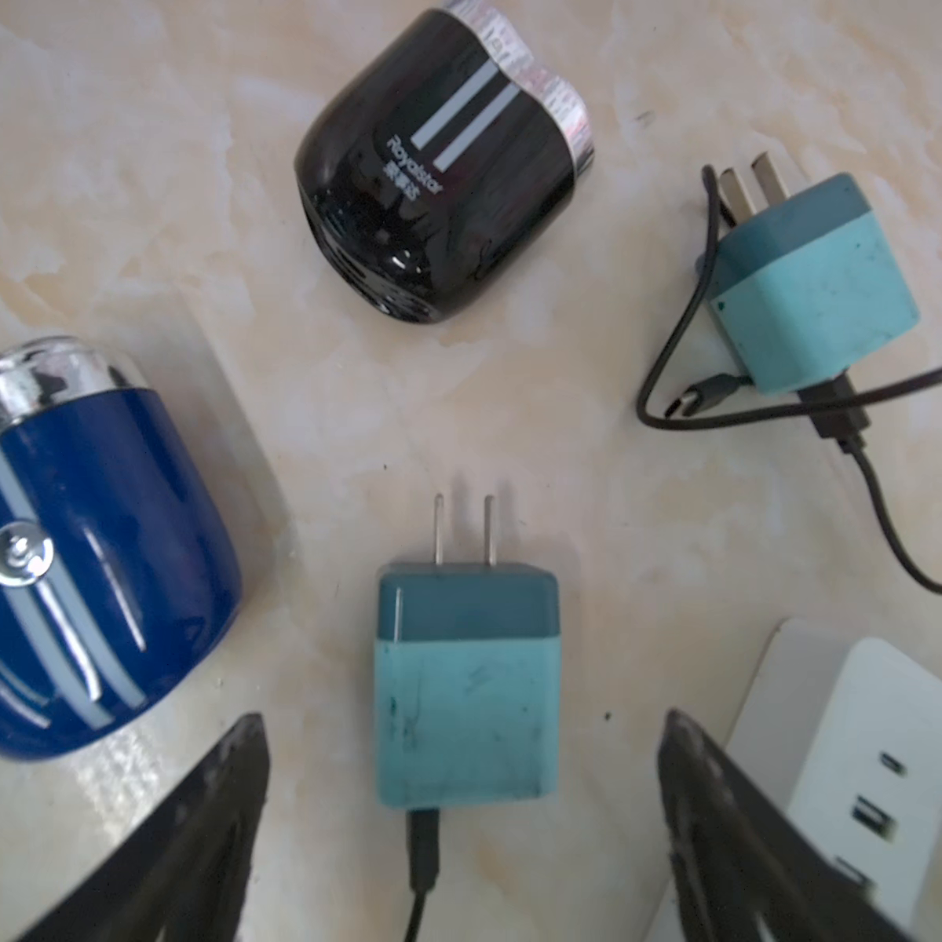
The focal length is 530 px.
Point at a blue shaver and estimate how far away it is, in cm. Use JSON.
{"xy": [29, 554], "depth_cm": 9.3}
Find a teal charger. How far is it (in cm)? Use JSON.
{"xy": [465, 701], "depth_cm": 11.2}
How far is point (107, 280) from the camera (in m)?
0.13
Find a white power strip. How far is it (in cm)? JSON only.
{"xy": [869, 733], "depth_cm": 12.9}
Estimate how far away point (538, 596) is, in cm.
11.7
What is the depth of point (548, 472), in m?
0.15
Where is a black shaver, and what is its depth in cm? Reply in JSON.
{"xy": [445, 170], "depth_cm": 11.8}
